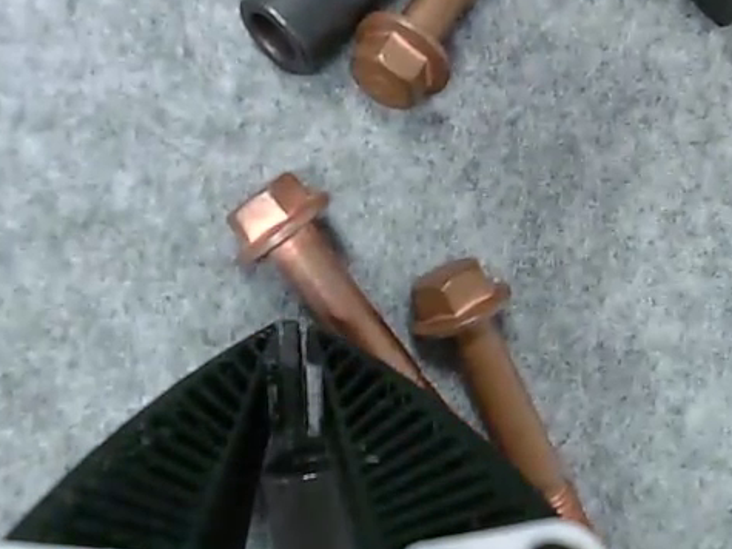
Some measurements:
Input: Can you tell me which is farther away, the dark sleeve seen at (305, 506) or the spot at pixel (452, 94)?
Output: spot at pixel (452, 94)
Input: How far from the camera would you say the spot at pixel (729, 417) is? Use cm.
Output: 15.1
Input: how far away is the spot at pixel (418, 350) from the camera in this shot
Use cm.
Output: 13.6
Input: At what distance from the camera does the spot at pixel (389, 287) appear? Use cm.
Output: 13.3
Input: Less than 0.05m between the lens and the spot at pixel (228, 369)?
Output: no
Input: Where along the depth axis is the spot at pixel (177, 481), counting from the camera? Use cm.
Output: 9.2
